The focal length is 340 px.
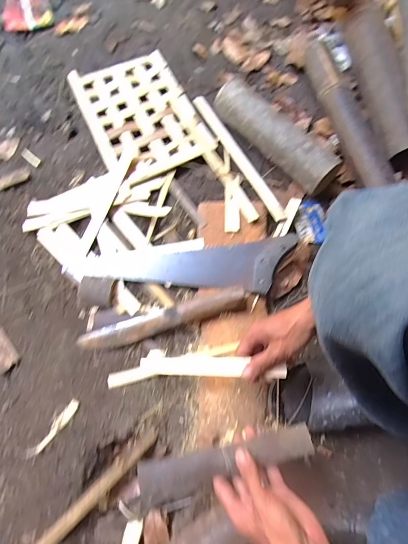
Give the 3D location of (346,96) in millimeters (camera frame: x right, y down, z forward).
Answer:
(291, -358, 700)

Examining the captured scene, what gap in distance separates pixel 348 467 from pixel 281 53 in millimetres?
902

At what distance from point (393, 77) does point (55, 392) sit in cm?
91.1

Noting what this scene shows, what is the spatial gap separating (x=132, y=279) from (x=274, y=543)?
0.440 metres

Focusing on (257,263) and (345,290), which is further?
(257,263)

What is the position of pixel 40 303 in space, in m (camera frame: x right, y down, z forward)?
(-0.302, 0.058, 0.633)

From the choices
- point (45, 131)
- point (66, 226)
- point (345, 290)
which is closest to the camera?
point (345, 290)

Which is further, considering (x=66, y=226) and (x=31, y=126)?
(x=31, y=126)

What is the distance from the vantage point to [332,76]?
71.7 centimetres

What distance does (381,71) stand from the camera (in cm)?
75.0

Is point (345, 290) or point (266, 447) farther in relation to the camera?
point (266, 447)

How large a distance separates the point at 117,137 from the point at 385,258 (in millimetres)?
704

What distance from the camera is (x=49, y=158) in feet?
2.438

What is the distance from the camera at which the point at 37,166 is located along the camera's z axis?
74.3 centimetres

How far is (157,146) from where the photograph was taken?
730 millimetres

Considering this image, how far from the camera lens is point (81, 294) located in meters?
0.633

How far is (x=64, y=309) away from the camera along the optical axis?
623 millimetres

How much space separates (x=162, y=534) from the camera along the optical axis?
0.509 meters

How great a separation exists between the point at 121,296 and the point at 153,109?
0.440 metres

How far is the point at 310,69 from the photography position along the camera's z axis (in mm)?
762

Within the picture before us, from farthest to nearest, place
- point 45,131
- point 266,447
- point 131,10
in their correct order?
point 131,10
point 45,131
point 266,447

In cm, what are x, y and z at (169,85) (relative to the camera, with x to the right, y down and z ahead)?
(-8.0, -42.9, 79.0)

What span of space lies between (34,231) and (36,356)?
9.88 inches
